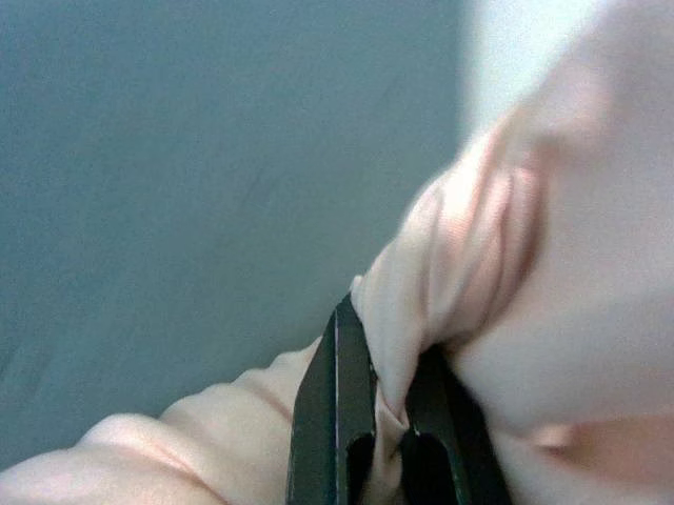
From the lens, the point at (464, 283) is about 6.9 centimetres away.
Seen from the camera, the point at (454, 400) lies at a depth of 6.8 centimetres.
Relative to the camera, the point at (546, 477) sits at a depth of 6.5 centimetres.
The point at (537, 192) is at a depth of 7.3 centimetres.
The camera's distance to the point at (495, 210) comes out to 7.0 centimetres.
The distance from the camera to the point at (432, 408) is 6.6 centimetres.
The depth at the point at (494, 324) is 7.2 centimetres.
